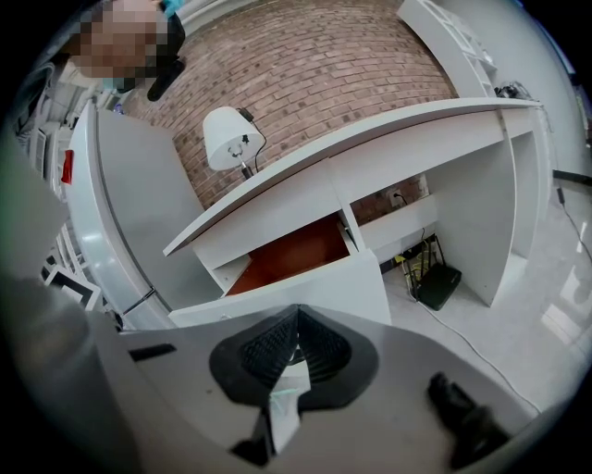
Depth to the spot at pixel 218,126, please.
A: 0.721 metres B: 3.245 metres C: 0.340 metres D: 1.529 metres
C
Depth to the white lamp at pixel 230,136, please.
A: 0.701 metres B: 0.339 metres C: 0.164 metres D: 1.451 metres
B
Depth to the spot at pixel 213,222, please.
A: 0.218 metres B: 0.108 metres
A
Depth to the spot at pixel 292,199, please.
A: 0.318 metres B: 0.209 metres
B
Depth to the spot at pixel 393,193, please.
A: 1.262 metres B: 0.736 metres C: 0.429 metres D: 0.250 metres
B
Depth to the spot at pixel 281,168, please.
A: 0.089 metres B: 0.140 metres C: 0.056 metres
B
Is the spot at pixel 347,299 further back in the scene than the spot at pixel 397,311?
A: Yes B: No
B
